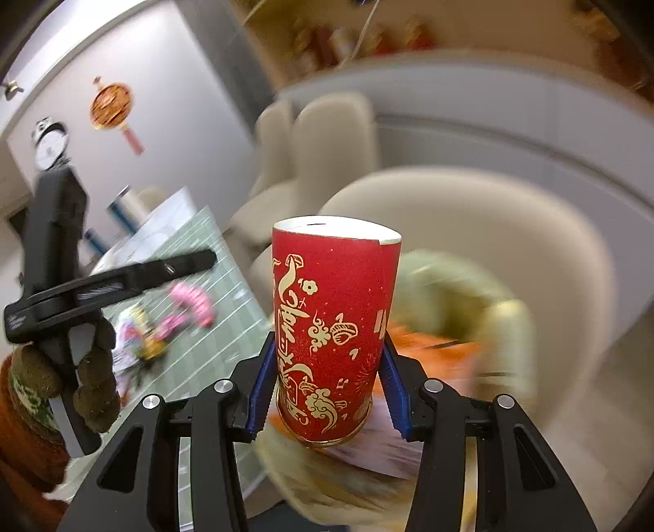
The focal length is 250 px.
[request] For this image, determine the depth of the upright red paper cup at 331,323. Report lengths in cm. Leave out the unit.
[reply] 8.1
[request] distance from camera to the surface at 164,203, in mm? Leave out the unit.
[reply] 1079
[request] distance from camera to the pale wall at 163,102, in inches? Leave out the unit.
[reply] 51.1
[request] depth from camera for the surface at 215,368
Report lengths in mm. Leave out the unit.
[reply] 298
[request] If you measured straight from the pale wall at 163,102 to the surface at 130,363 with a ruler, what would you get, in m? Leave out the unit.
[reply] 2.009
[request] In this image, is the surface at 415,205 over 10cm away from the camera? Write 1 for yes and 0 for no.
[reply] 1
